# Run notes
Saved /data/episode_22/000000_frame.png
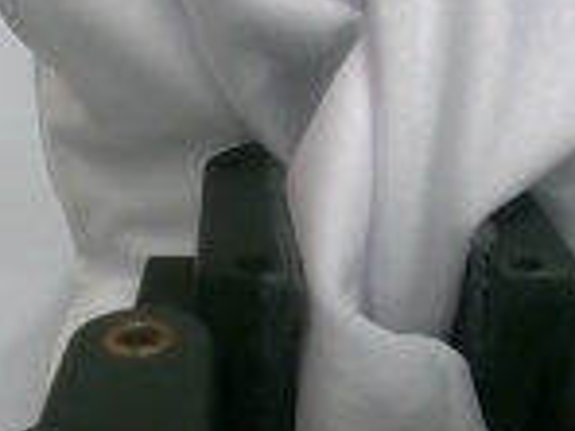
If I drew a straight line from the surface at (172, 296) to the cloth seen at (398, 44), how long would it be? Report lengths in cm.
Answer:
3.5
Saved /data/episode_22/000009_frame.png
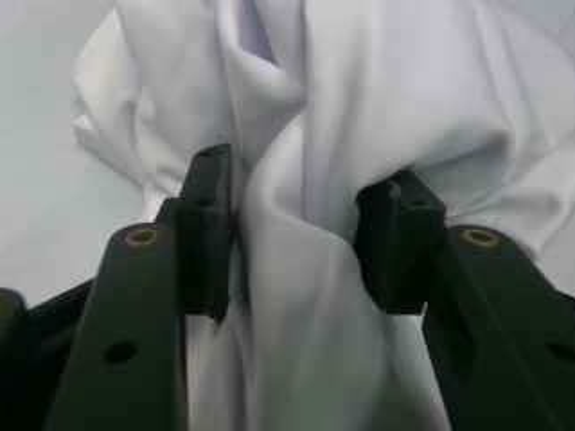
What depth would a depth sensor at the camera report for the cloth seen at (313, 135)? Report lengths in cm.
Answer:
8.0
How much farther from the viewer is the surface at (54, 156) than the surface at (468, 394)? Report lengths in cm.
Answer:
5.6
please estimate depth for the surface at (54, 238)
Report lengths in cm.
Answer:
11.7
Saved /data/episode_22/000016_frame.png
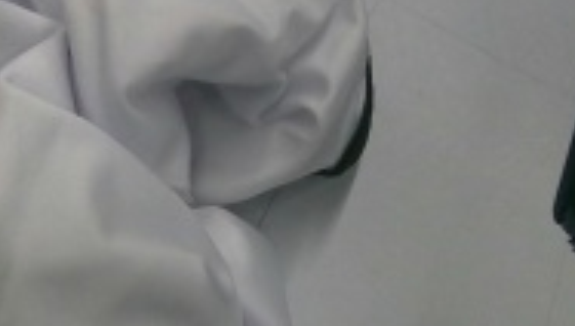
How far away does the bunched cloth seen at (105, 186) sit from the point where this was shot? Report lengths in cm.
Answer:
13.1
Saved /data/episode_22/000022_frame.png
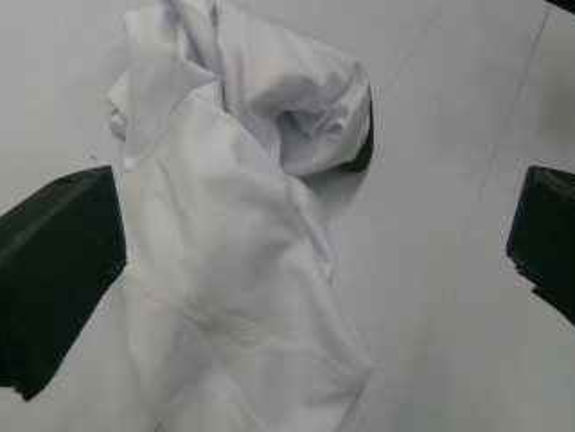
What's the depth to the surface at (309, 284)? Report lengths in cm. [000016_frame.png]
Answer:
20.0
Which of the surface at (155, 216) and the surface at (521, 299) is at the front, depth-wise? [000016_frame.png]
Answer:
surface at (155, 216)
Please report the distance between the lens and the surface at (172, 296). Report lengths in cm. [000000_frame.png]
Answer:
8.9
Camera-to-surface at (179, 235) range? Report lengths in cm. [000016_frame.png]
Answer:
13.9
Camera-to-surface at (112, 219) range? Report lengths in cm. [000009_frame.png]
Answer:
12.3
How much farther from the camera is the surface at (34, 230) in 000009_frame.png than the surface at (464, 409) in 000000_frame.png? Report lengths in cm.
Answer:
3.6
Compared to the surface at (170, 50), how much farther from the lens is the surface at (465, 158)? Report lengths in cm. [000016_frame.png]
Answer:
10.2
